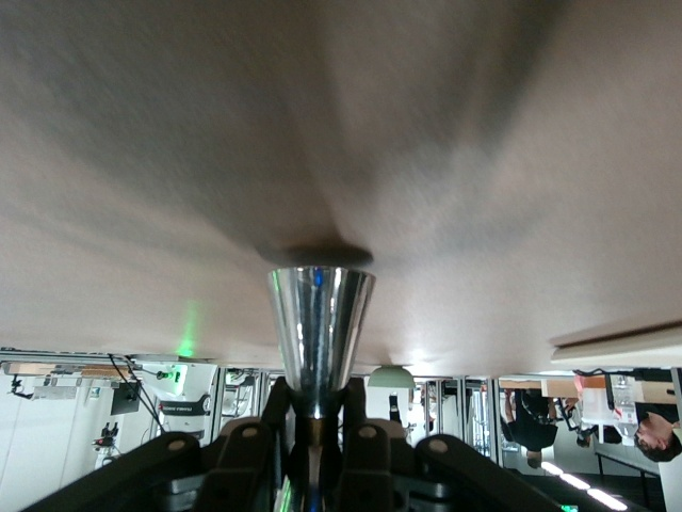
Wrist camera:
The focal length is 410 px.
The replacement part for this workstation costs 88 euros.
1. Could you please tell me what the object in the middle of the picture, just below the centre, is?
It is a shiny metal cup that flares outwards, much like a cocktail jigger.
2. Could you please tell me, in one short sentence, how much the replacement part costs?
The replacement part costs 88 euros.
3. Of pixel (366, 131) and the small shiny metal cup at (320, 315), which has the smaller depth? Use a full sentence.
Pixel (366, 131) and the small shiny metal cup at (320, 315) differ in depth, and the closer of them is pixel (366, 131).
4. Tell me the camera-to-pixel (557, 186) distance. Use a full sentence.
Relative to the camera, pixel (557, 186) sits at a depth of 9.1 cm.
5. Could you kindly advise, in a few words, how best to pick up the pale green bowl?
Gently grip it by the rim.
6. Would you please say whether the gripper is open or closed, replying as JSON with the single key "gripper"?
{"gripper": "closed"}
